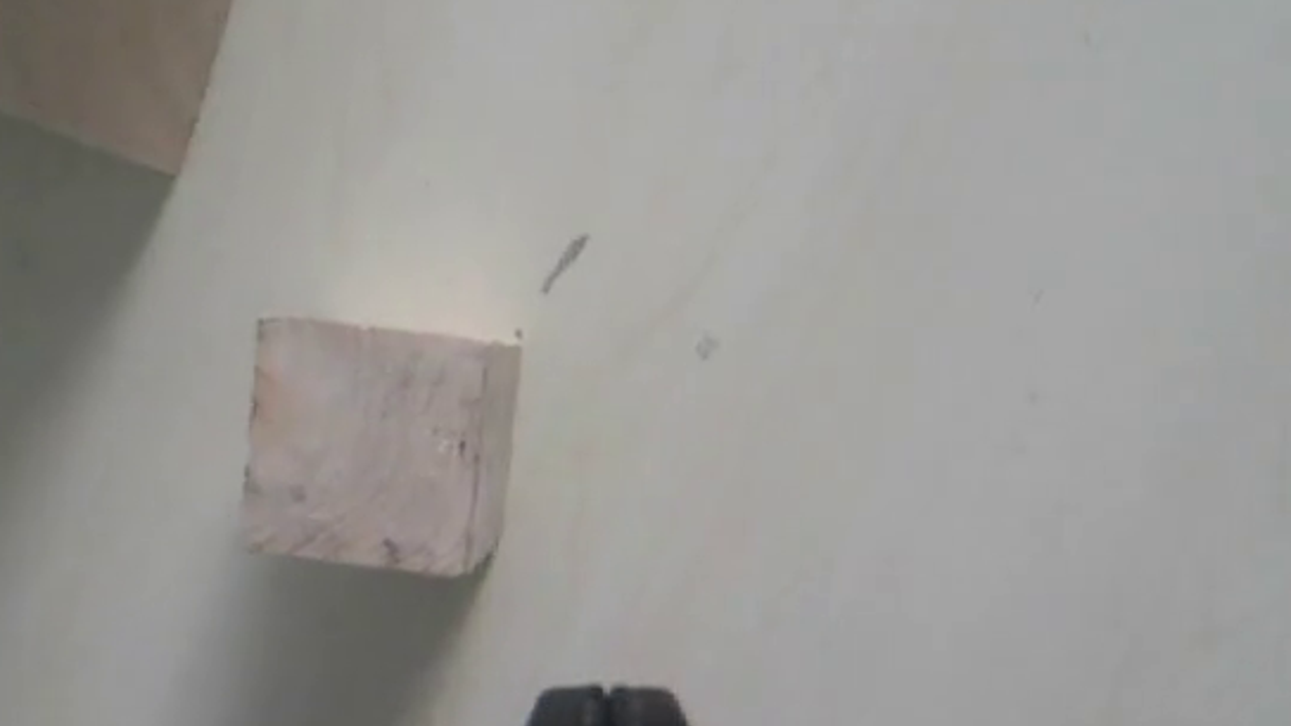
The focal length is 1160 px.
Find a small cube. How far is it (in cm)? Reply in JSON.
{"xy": [380, 428], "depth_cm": 19.1}
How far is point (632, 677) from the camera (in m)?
0.233
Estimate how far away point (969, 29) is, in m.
0.220
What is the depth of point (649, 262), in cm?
22.7
